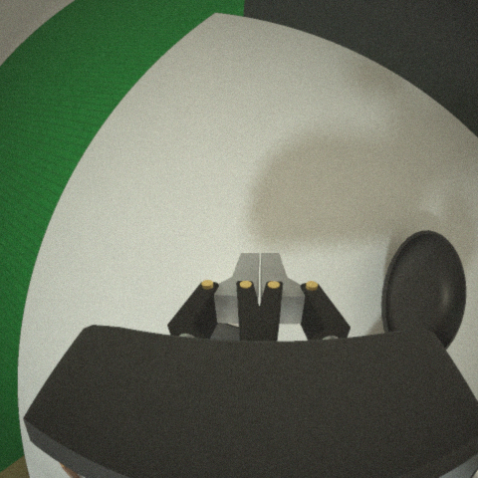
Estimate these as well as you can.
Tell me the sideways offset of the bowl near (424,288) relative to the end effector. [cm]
Around 14.5 cm right.
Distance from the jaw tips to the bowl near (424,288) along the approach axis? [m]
Approximately 0.027 m.
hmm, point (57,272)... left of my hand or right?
Hmm, left.
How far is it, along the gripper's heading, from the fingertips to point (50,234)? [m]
About 0.022 m, forward only.
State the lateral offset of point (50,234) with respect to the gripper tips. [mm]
180 mm left, approximately.
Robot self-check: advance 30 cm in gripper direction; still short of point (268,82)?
No
